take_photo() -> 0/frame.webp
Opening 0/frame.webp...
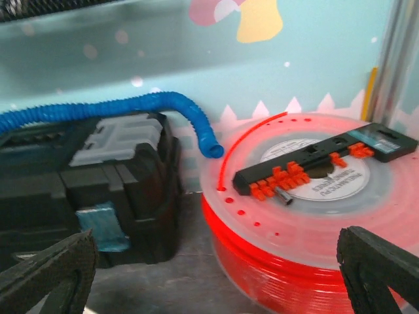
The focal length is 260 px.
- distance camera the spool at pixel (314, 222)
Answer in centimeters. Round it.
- Roughly 28 cm.
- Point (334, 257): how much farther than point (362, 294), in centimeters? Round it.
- Roughly 16 cm.
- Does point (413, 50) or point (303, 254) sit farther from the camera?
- Point (413, 50).
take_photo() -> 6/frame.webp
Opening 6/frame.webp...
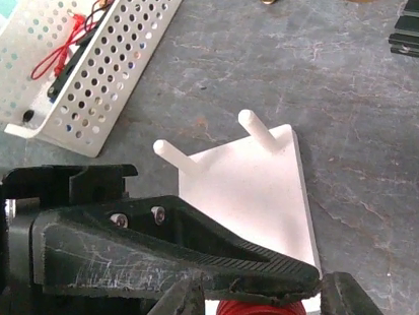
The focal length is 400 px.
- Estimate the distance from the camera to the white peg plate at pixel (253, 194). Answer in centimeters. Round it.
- Roughly 35 cm.
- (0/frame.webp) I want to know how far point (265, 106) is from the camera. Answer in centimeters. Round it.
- Roughly 47 cm.
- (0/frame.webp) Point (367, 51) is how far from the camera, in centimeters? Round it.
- Roughly 42 cm.
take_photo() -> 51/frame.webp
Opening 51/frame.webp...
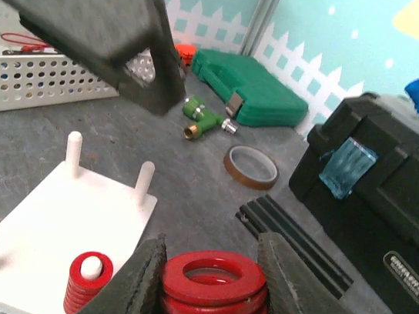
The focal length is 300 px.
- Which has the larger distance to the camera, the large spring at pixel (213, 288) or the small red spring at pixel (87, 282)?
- The small red spring.
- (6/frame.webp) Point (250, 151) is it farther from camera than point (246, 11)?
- No.
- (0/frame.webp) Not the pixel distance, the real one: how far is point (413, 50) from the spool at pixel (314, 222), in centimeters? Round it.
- Roughly 33 cm.
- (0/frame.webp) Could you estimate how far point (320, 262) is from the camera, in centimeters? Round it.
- Roughly 24 cm.
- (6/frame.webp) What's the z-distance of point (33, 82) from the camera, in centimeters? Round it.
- Roughly 61 cm.
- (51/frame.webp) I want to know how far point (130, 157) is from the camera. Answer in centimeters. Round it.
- Roughly 42 cm.
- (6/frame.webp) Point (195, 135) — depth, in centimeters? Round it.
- Roughly 43 cm.
